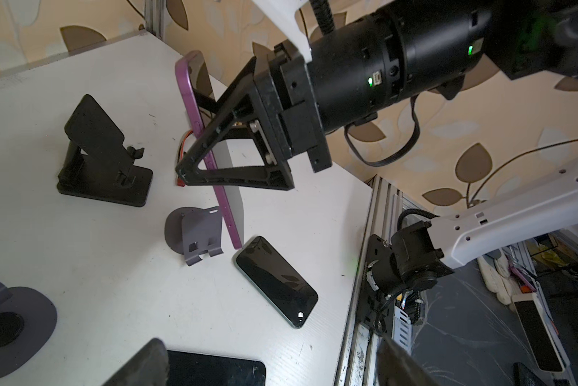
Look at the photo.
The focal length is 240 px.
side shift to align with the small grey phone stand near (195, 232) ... left 0.106 metres
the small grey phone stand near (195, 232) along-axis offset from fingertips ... 0.230 metres
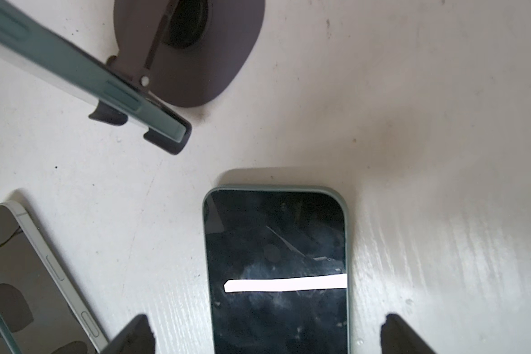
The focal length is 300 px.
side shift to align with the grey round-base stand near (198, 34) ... left 0.032 metres
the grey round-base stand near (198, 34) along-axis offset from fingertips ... 0.096 metres
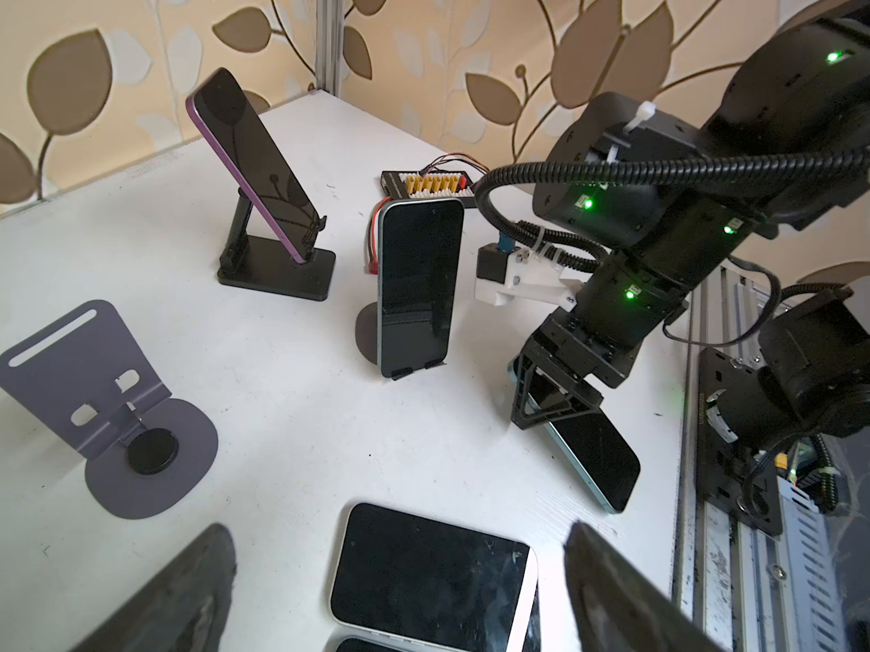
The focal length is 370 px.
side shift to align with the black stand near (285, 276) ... left 0.121 metres
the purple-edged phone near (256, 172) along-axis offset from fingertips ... 0.273 metres
